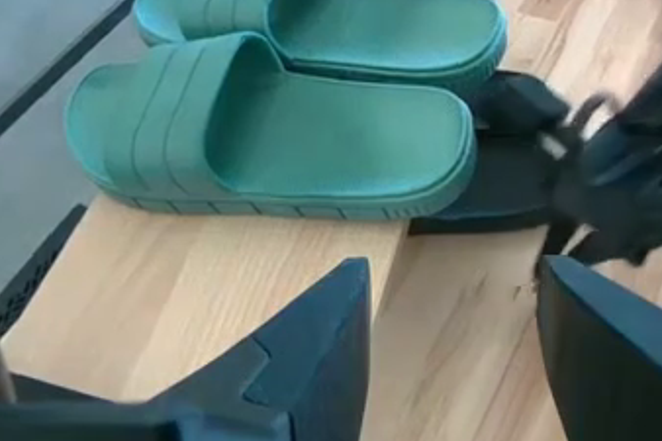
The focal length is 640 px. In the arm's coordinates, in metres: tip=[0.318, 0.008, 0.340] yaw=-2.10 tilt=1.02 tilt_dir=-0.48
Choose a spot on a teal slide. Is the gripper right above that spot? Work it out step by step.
Teal slide: pixel (353, 24)
Spot straight below the gripper: below the image
Offset right in the image ≈ -0.056 m
Offset up in the image ≈ 0.290 m
Image right, in the arm's axes = (cos(yaw), sin(yaw)) = (cos(-2.10), sin(-2.10)) = (-0.505, -0.863)
Image up, in the arm's axes = (-sin(yaw), cos(yaw)) = (0.863, -0.505)
Move = offset right × image right + offset up × image up = -0.056 × (-0.505, -0.863) + 0.290 × (0.863, -0.505) = (0.279, -0.098) m
Target = tip + move = (0.318, 0.008) + (0.279, -0.098) = (0.597, -0.090) m
Distance to move = √(0.279² + (-0.098)²) = 0.296 m
Lined up (within 0.02 m)? 0.296 ≥ 0.02, so no
